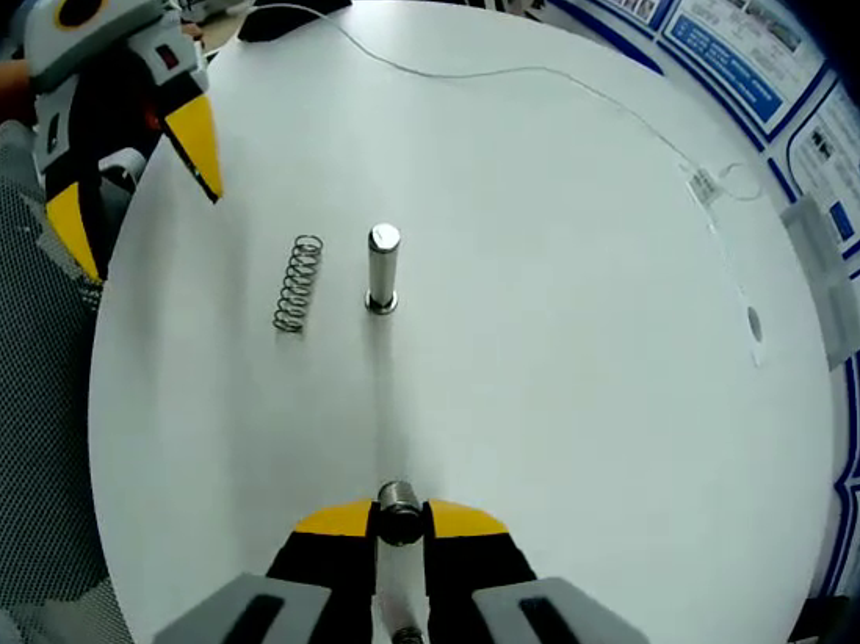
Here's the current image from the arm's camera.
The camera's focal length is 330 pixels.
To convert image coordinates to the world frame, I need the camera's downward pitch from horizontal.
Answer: 67°.
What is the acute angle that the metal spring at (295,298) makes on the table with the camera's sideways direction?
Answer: 84°.
